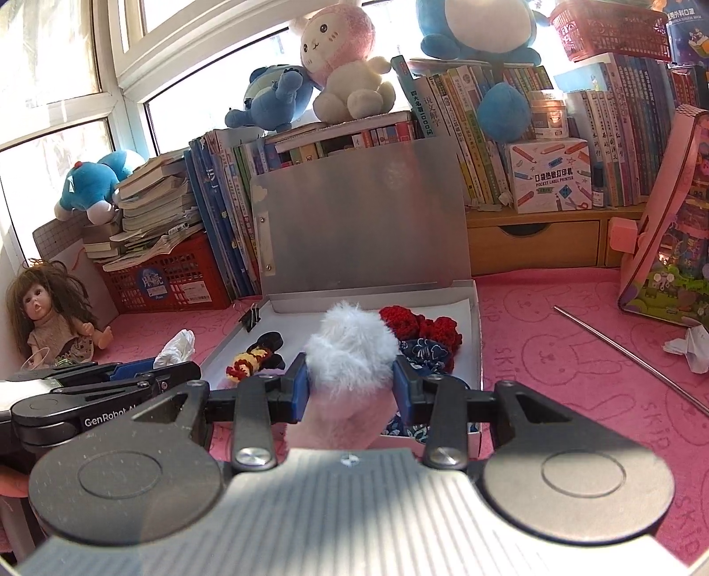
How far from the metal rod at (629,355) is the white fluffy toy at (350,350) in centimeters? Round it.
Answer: About 31 centimeters
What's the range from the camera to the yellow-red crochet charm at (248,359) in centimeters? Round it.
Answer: About 32 centimeters
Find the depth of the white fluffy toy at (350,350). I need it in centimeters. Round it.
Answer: About 12 centimeters
